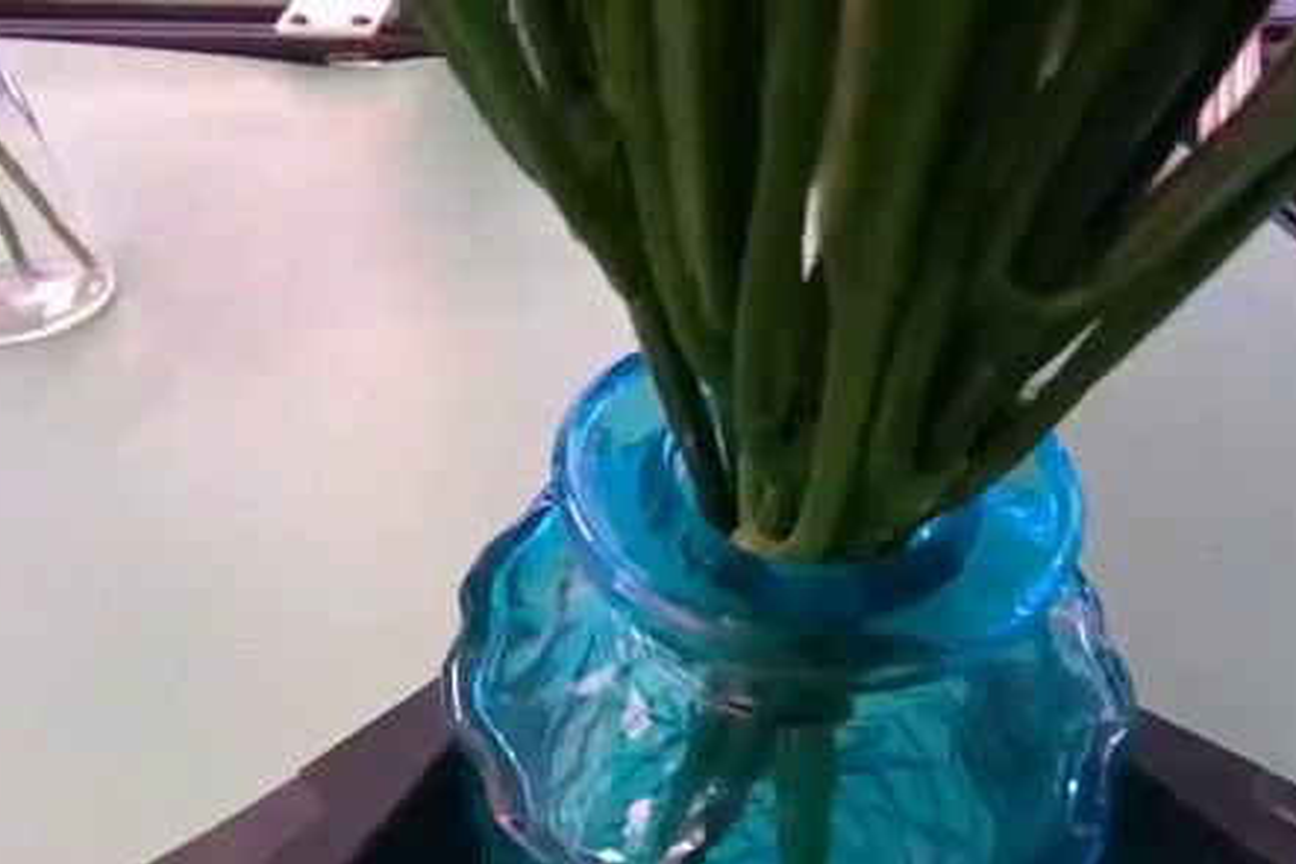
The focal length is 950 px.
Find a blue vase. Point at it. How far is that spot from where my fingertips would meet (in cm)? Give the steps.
Where the fingertips would meet: pixel (756, 704), depth ~ 11.0 cm
Blue vase: pixel (648, 642), depth ~ 6.8 cm
Forward = object depth - fingertip depth = 6.8 - 11.0 = -4.2 cm
Right of the fingertips ~ -1.2 cm
Down from the fingertips ~ -1.2 cm
Straight-line distance = sqrt(forward**2 + right**2 + down**2) = sqrt((-4.2)**2 + (-1.2)**2 + (-1.2)**2) = 4.5 cm
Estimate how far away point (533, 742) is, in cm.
7.4
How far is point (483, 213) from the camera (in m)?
0.370
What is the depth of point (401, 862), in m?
0.069
